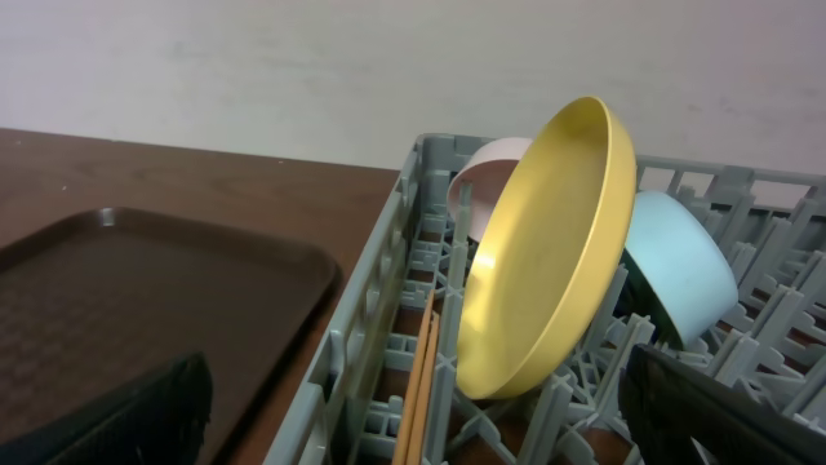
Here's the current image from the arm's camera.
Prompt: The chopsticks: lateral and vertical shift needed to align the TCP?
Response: 6 millimetres right, then 134 millimetres down

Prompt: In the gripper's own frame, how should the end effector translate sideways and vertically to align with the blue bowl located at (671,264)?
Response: 166 millimetres right, then 58 millimetres down

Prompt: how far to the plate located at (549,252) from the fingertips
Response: 201 millimetres

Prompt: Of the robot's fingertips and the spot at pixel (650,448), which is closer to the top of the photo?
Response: the robot's fingertips

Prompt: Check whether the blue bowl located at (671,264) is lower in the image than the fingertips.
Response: no

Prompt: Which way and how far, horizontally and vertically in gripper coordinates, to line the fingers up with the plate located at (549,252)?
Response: 90 millimetres right, then 55 millimetres down

